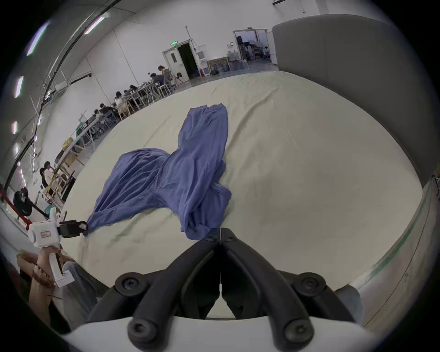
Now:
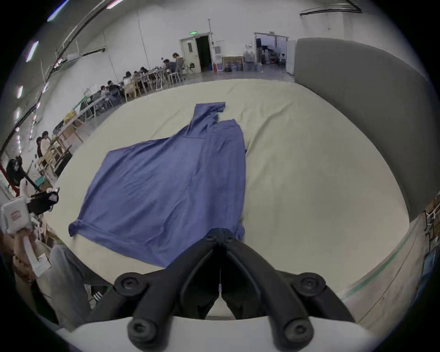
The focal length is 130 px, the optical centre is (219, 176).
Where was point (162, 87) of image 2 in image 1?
[154, 101]
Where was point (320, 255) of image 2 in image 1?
[323, 232]
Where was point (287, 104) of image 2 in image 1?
[271, 91]
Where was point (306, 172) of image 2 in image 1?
[296, 150]
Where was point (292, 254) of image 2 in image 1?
[289, 234]
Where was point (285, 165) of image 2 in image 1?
[272, 147]
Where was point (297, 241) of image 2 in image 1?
[293, 220]
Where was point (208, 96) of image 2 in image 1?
[195, 100]
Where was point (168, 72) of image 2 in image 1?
[157, 86]
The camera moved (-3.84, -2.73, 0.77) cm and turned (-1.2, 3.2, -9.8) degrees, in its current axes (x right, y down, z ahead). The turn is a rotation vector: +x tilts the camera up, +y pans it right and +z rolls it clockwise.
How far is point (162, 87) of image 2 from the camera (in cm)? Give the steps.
Match in image 1: (154, 101)
Lens distortion: too large to triangulate
Depth ≈ 395.6 cm
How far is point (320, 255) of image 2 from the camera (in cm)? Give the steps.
Match in image 1: (323, 232)
Lens distortion: too large to triangulate
Depth ≈ 15.8 cm
